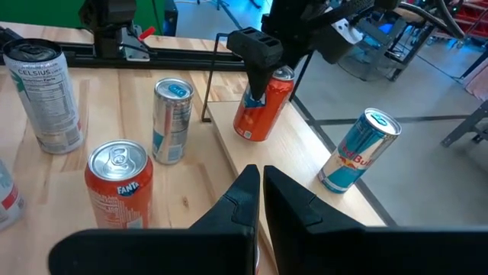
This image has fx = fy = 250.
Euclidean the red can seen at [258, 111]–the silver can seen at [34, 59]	28.3 cm
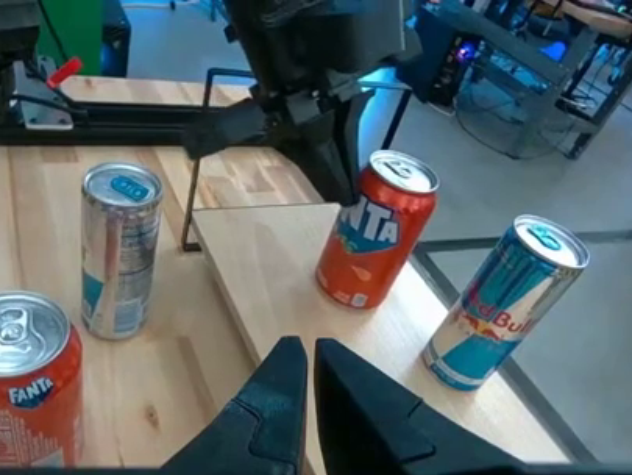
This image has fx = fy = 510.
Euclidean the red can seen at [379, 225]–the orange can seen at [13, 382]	26.3 cm
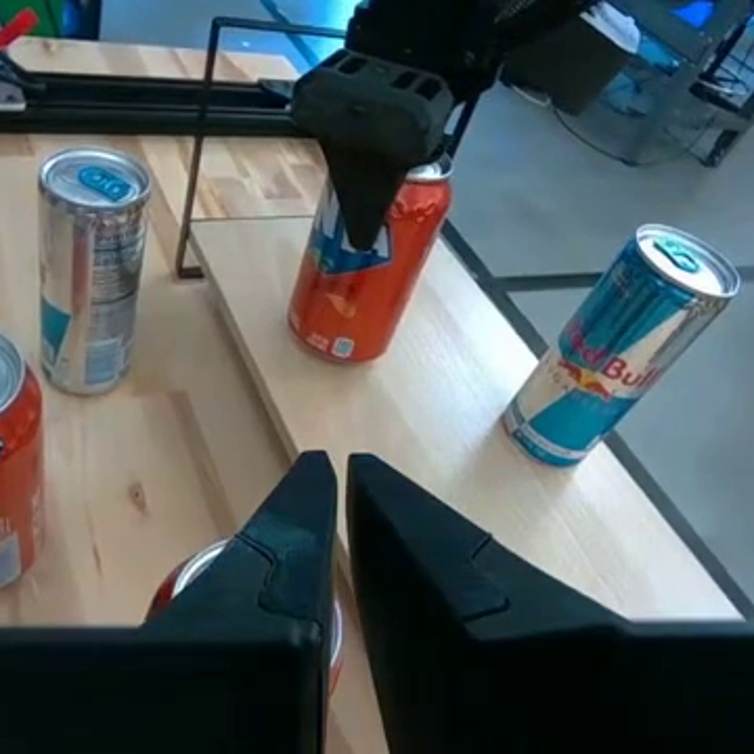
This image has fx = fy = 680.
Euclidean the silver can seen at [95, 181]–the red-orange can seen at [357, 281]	14.3 cm
